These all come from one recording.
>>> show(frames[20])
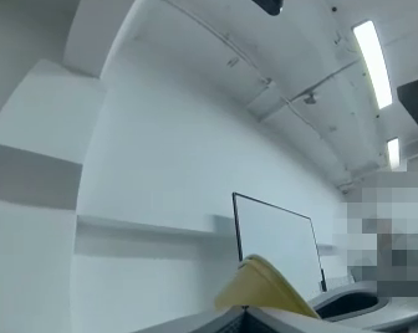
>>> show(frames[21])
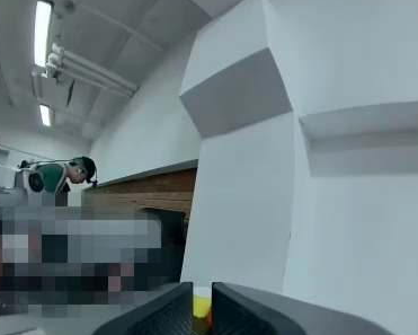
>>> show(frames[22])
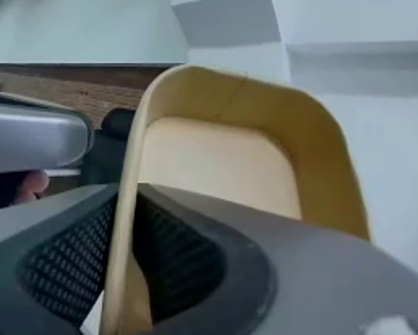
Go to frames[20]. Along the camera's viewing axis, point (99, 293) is 0.7 m out.
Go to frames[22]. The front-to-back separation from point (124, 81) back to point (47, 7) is 0.3 m.
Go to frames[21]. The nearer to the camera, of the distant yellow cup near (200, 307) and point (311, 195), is the distant yellow cup near (200, 307).
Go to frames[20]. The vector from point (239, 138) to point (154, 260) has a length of 1.4 m.
